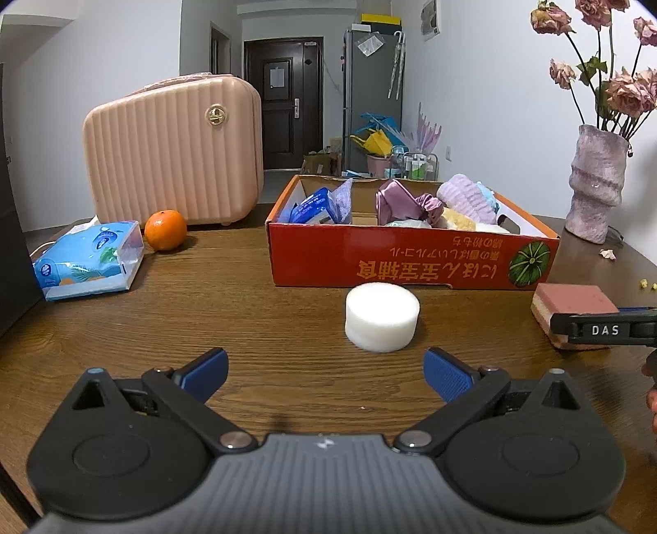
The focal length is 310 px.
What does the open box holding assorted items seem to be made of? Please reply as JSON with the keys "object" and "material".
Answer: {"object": "open box", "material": "cardboard"}
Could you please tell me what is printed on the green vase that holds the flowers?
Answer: The vase is actually pinkish, not green.
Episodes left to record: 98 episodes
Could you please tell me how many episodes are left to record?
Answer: 98 episodes
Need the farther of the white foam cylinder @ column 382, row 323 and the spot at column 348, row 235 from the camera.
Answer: It would be the spot at column 348, row 235.
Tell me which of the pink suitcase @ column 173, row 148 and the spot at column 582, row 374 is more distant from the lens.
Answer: The pink suitcase @ column 173, row 148 is the farther one.
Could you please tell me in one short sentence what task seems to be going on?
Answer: A gripper seems to be about to pick up or sort items on a wooden table.
